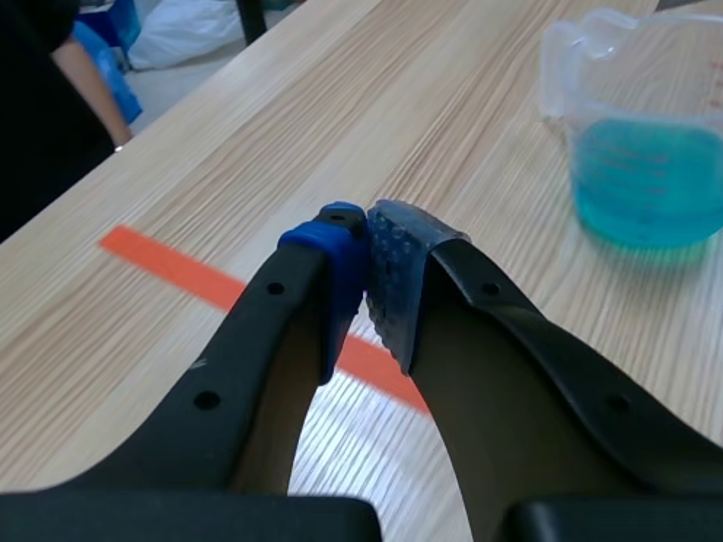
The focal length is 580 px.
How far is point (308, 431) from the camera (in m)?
0.250
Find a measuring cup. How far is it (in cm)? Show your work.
Position in the image: (668, 101)
Opposite edges: (653, 245), (665, 15)
Apparent size = √((665 - 653)² + (245 - 15)²) = 230 px
True size ≈ 11.5 cm
Distance = focal length · true size / apparent size = 580 · 11.5 / 230 = 29.0 cm
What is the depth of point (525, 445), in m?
0.072
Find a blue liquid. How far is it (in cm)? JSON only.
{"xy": [655, 185], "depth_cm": 25.9}
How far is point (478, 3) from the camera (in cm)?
50.9
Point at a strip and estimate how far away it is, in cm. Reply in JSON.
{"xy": [366, 360], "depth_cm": 27.1}
